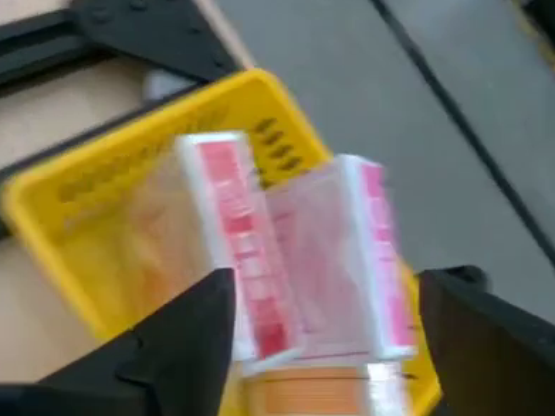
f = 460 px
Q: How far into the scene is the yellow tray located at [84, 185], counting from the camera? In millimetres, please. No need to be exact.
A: 170 mm
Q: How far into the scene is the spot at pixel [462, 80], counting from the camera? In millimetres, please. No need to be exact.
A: 1788 mm
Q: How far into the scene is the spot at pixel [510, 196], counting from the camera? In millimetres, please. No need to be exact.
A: 1688 mm
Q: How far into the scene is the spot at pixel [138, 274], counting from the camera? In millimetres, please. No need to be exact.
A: 198 mm
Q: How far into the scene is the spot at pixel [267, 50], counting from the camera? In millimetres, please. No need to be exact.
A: 1438 mm
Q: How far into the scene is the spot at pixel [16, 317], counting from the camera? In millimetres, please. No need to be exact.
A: 181 mm
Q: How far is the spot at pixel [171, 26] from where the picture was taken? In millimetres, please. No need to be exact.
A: 224 mm
